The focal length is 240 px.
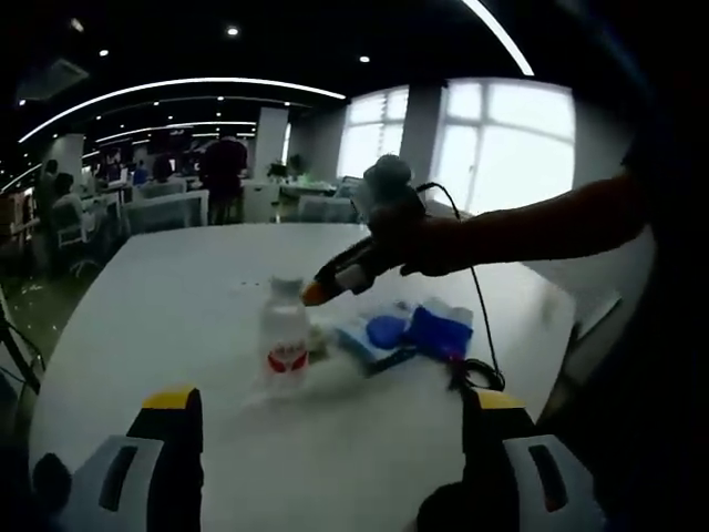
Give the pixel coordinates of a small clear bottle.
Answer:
[285,338]

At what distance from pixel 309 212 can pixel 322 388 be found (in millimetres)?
1022

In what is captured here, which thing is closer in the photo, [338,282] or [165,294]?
[338,282]

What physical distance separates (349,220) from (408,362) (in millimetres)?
1040

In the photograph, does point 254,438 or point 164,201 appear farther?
point 164,201

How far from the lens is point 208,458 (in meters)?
0.18

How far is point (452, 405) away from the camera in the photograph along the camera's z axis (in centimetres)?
29.8

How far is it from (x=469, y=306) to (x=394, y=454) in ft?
1.46

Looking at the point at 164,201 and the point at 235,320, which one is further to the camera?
the point at 164,201

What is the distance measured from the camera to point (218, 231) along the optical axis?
2.698 feet

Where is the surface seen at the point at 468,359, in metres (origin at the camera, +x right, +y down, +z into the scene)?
(0.229, 0.152, 0.387)

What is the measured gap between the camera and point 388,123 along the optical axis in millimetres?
2990

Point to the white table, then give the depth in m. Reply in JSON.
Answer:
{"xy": [165, 289], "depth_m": 0.447}

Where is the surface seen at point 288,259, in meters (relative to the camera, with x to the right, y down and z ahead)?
(-0.170, -0.057, 0.661)

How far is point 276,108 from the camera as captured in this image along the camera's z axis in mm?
4130

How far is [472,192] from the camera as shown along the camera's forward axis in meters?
2.19

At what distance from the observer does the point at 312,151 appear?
4900 mm

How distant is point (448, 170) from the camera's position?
2413mm

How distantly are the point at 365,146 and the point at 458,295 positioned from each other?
3758mm
